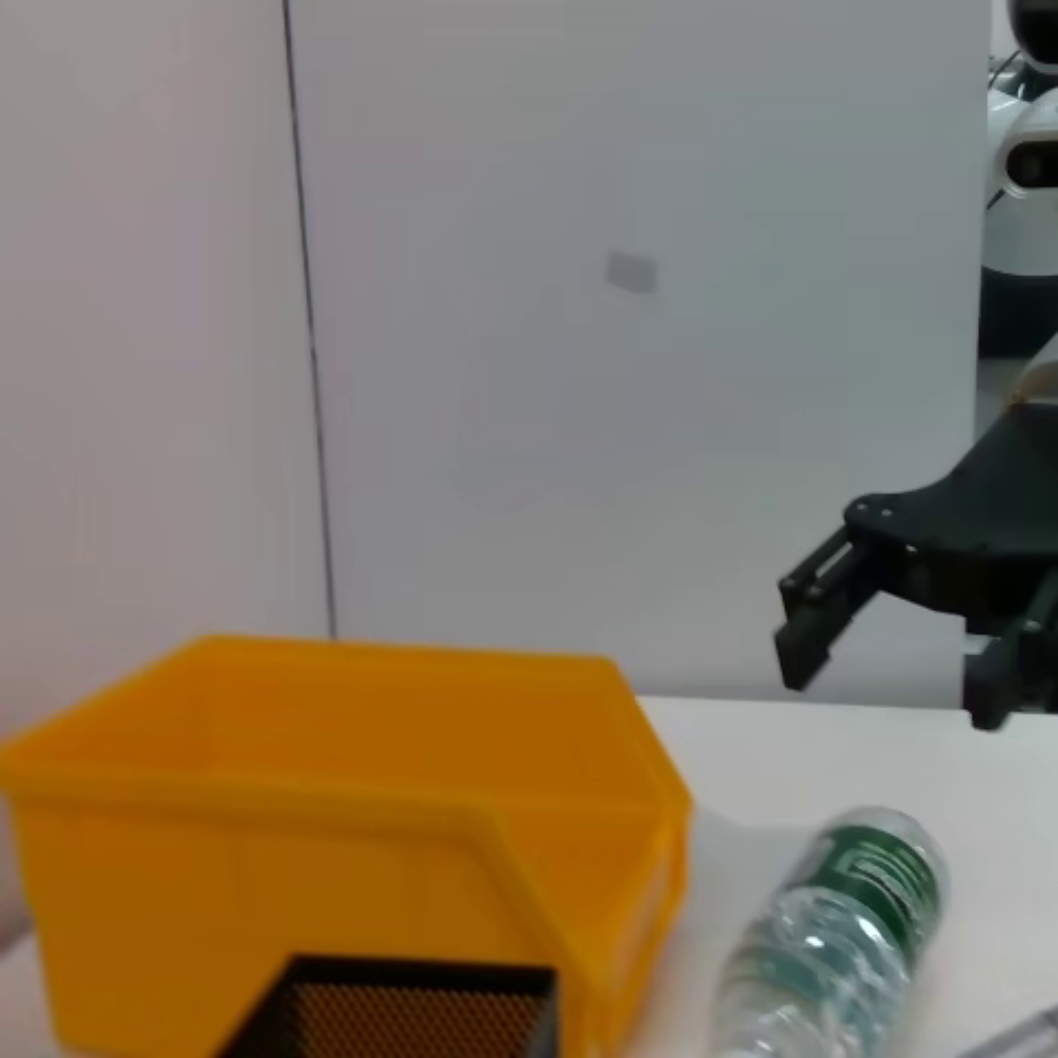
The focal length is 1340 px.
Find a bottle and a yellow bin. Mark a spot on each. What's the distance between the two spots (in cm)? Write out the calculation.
Bottle: pixel (816, 981), depth: about 44.7 cm
Yellow bin: pixel (267, 803), depth: about 42.9 cm
Gap in the image plane: about 18.7 cm
Depth gap = 44.7 - 42.9 = 1.8 cm
Distance = sqrt(gap in the image plane^2 + depth gap^2) = sqrt(18.7^2 + 1.8^2) = 18.8 cm
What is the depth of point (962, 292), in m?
0.78
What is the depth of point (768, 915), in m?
0.48
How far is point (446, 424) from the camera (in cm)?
82.5
